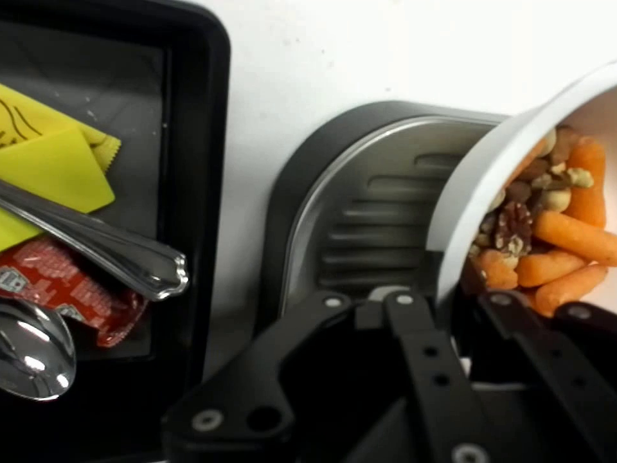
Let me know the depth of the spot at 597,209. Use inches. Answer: ~7in
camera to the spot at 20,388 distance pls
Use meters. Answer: ~0.19m
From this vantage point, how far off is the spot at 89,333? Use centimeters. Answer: ~20cm
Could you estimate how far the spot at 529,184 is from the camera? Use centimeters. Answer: ~19cm
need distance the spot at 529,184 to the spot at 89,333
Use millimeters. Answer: ~191mm
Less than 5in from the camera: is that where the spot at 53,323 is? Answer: no
